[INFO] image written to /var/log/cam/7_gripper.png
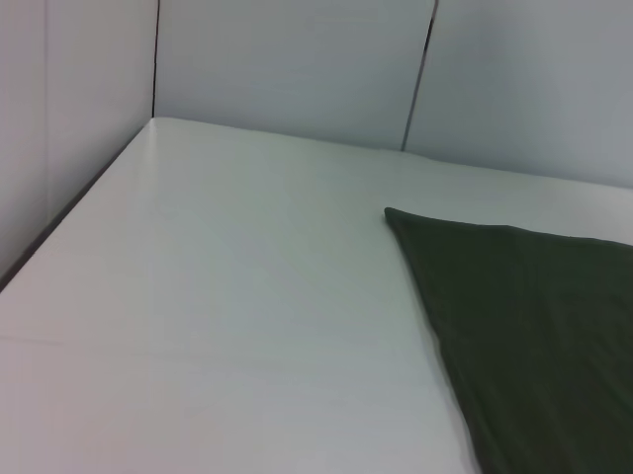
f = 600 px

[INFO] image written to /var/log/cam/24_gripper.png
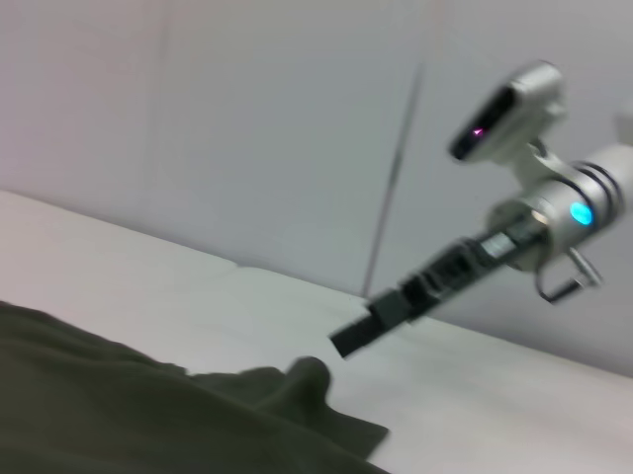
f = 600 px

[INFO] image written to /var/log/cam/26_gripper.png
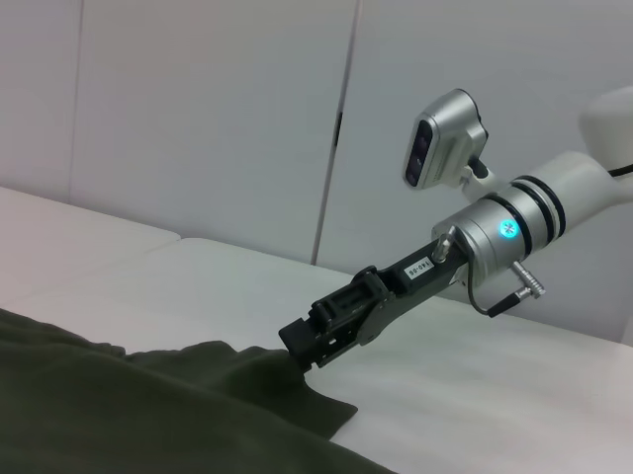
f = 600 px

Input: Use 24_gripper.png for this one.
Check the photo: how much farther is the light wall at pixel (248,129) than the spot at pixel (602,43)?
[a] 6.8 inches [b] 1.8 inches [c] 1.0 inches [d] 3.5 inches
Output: a
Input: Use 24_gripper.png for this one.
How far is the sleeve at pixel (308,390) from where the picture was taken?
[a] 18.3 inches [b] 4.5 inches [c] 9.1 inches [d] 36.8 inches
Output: a
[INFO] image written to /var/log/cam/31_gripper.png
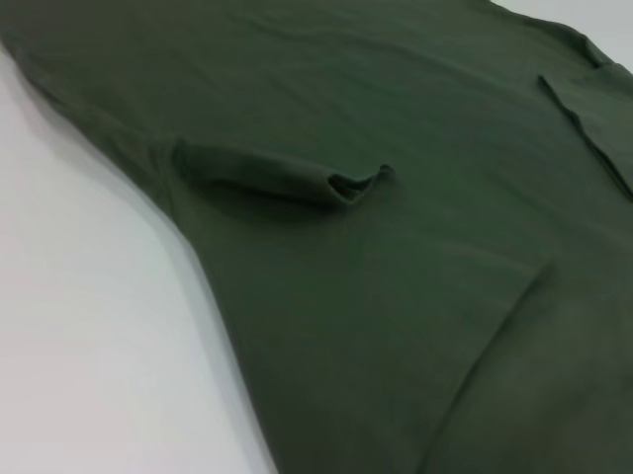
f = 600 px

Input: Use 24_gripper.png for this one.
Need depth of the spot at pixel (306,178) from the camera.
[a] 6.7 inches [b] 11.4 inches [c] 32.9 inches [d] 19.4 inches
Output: c
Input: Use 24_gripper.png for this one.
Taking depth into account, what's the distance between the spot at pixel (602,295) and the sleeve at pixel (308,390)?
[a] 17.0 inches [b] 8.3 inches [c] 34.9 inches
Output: a
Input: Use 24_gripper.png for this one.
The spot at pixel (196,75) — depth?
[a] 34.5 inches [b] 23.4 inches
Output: a
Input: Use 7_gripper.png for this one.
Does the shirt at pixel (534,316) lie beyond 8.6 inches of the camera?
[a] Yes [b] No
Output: a
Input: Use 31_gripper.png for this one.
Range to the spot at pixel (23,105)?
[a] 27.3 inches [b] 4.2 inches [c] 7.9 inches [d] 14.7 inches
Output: d
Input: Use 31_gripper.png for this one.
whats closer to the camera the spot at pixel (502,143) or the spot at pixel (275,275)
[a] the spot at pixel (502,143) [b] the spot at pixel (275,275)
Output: b
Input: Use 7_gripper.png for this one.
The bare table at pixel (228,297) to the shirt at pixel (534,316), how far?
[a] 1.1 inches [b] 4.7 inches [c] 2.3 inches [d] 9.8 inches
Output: d
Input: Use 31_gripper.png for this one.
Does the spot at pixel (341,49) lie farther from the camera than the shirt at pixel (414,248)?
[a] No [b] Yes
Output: b
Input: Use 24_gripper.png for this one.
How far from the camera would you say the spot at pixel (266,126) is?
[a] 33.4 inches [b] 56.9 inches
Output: a
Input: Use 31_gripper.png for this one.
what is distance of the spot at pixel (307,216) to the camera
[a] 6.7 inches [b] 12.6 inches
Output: b
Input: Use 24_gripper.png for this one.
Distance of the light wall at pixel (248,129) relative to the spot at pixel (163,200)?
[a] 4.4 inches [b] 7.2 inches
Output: b
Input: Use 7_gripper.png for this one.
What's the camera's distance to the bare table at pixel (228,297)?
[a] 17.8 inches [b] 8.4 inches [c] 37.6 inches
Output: a
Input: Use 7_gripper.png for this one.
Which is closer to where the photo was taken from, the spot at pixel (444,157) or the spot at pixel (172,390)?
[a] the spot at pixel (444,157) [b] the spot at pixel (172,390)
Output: b
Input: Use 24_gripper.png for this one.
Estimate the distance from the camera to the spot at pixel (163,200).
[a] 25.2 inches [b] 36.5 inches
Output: b
